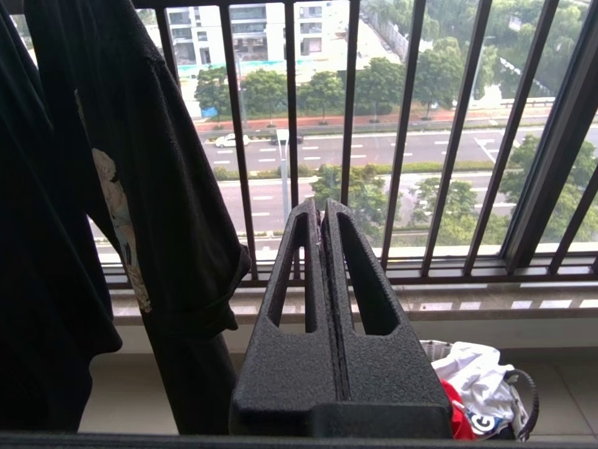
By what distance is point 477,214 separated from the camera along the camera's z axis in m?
1.124

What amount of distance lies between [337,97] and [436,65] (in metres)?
0.214

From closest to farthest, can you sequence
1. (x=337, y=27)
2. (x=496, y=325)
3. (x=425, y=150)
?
(x=337, y=27) → (x=425, y=150) → (x=496, y=325)

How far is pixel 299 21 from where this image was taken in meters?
0.794

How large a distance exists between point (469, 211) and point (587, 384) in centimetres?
68.4

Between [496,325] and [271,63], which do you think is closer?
[271,63]

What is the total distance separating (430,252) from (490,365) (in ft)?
1.097

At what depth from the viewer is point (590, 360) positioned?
4.317 feet

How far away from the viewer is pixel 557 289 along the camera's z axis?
3.989ft

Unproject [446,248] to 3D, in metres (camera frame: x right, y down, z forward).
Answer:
(0.428, 0.070, 1.211)

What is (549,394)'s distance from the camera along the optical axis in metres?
1.240

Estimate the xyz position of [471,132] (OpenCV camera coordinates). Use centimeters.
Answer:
(39.9, -21.4, 96.3)

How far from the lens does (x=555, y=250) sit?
120.5cm

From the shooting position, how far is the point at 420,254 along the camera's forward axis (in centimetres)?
121.6

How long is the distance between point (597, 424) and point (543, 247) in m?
0.515

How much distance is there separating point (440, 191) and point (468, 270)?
11.49 inches

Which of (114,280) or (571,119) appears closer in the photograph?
(571,119)

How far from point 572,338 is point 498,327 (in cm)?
25.0

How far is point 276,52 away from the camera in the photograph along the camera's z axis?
829 mm

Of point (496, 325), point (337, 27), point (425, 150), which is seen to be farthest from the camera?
point (496, 325)

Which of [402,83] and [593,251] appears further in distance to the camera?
[593,251]

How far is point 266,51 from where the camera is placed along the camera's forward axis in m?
0.827

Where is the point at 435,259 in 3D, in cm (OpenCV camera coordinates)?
(40.1, 10.4, 122.7)
